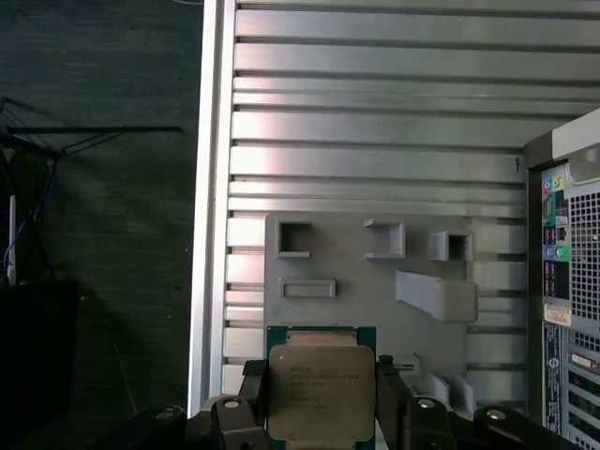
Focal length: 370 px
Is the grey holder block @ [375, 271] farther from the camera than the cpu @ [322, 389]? Yes.
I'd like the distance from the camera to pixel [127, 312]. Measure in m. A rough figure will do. 1.24 meters.
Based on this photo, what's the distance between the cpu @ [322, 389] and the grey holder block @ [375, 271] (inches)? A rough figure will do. 10 inches.
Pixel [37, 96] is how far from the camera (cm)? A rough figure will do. 130 centimeters.
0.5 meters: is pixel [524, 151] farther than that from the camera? No.
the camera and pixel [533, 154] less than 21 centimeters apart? No.
